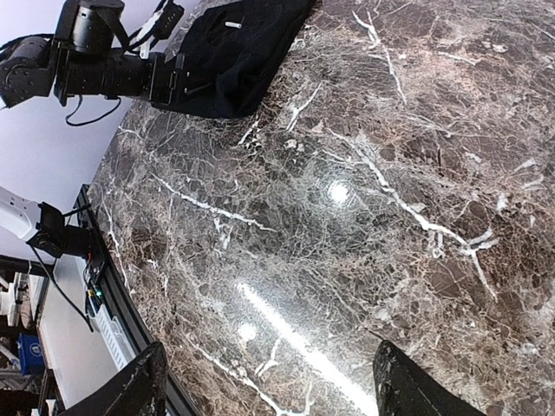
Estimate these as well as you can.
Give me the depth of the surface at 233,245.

Approx. 33.7 cm

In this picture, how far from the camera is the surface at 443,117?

Approx. 23.4 cm

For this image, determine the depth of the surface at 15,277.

Approx. 95.8 cm

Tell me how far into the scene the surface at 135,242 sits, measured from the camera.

Approx. 46.0 cm

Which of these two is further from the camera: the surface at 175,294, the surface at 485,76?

The surface at 175,294

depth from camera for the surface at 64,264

Approx. 65.0 cm

